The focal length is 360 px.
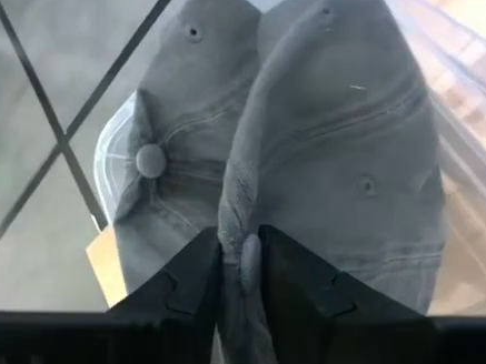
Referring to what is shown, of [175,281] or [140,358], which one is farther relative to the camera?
[175,281]

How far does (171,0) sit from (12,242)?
1.531m

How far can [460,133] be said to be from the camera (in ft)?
0.883

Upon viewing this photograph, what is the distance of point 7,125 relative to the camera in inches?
81.30

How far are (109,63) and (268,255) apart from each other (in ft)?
6.018

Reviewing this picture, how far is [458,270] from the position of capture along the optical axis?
260mm

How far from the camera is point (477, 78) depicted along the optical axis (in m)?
0.269

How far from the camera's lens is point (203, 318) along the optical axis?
66 millimetres

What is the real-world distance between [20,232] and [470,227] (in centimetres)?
211.8

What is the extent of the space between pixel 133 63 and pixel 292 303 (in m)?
1.724

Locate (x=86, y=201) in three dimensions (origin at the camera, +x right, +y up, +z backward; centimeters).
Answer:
(-74.2, -9.2, -162.9)

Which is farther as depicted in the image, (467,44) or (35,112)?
(35,112)

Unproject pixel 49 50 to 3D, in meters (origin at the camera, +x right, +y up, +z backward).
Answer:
(-1.115, 0.761, -1.960)

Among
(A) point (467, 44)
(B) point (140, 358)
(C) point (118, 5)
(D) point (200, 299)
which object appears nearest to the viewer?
(B) point (140, 358)

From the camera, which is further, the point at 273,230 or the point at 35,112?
the point at 35,112

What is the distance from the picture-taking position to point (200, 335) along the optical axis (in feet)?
0.206

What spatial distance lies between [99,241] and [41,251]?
5.245 ft

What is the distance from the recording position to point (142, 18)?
5.332 feet

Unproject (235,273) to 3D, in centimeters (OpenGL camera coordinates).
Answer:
(-0.2, -2.4, -9.5)

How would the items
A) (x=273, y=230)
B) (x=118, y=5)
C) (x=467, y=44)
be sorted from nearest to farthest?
(x=273, y=230)
(x=467, y=44)
(x=118, y=5)

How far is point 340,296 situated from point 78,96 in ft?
6.460

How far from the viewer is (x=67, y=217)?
1.682 m

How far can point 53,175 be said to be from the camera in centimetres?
177.5
